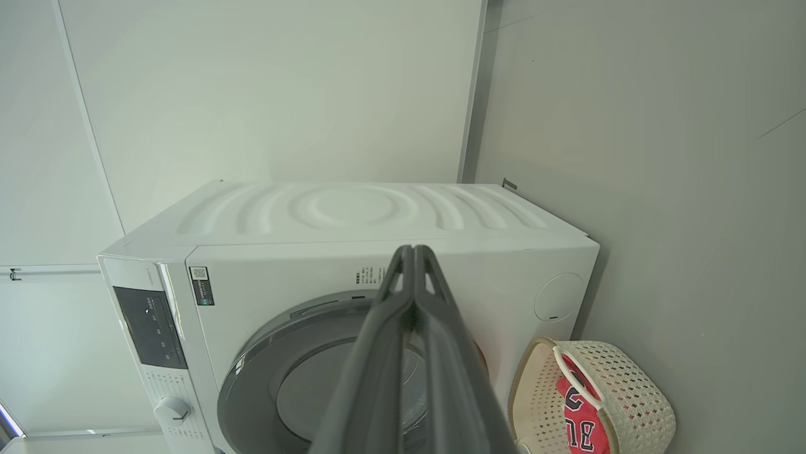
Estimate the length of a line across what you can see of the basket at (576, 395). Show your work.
Actual size ≈ 25.5 cm
Edges: (510, 395), (664, 395)
Apparent size = 664 − 510 = 154 px
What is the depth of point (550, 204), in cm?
74.8
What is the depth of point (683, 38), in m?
0.432
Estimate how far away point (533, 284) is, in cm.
53.9
